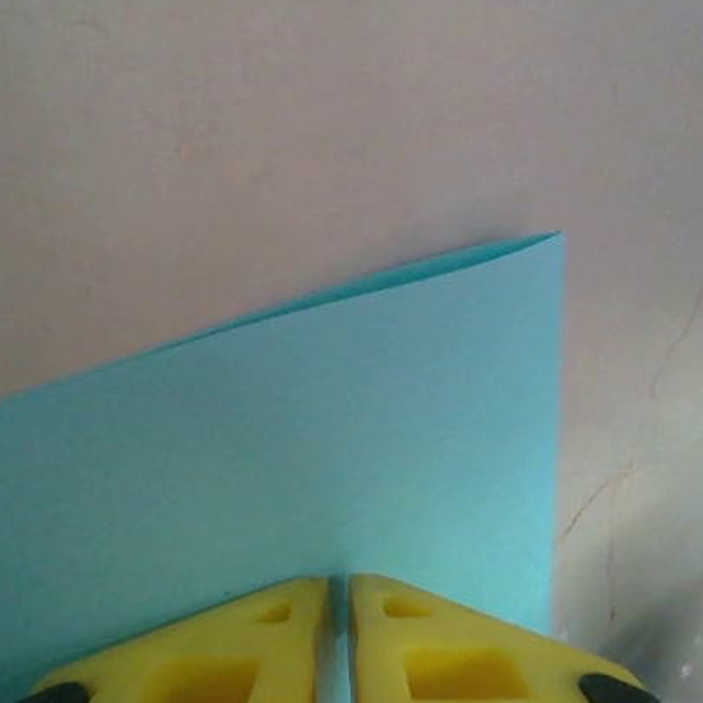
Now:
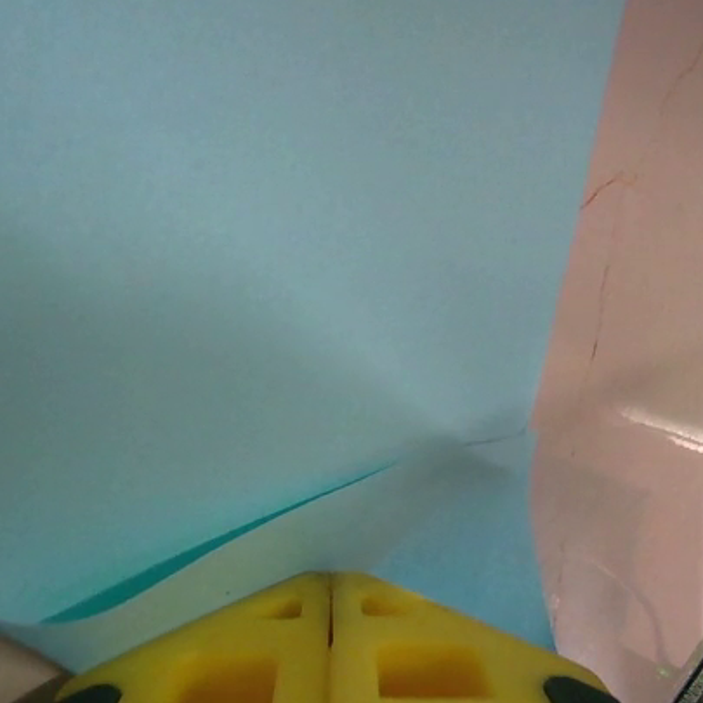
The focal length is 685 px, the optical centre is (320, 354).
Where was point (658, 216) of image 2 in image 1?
[672, 461]
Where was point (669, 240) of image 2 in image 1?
[694, 466]
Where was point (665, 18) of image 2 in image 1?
[634, 325]
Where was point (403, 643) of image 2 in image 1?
moved
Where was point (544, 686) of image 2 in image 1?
on the gripper
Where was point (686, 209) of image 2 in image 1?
out of view
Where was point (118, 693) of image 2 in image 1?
on the gripper
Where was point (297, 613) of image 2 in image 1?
on the gripper
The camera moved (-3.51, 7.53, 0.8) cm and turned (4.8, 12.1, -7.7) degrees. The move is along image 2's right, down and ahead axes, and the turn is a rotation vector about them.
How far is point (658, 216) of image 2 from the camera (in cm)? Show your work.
In image 1: (672, 461)
Lens distortion: small
Without the rotation = (672, 461) rotated by (-4.8, -12.1, 7.7) degrees = (490, 544)
Parallax in y = 544 - 216 = 328 px
Pixels from centre = 544 - 354 = 190 px
Depth = (focal length * move down - pixels from centre * move ahead) / parallax = (685 * 7.53 - 190 * 0.8) / 328 = (5158.05 - 152) / 328 = 5006.05 / 328 = 15.3 cm
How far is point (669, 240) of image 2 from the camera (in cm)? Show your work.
In image 1: (694, 466)
Lens distortion: small
Without the rotation = (694, 466) rotated by (-4.8, -12.1, 7.7) degrees = (509, 551)
Parallax in y = 551 - 240 = 311 px
Pixels from centre = 551 - 354 = 197 px
Depth = (focal length * move down - pixels from centre * move ahead) / parallax = (685 * 7.53 - 197 * 0.8) / 311 = (5158.05 - 157.6) / 311 = 5000.45 / 311 = 16.1 cm
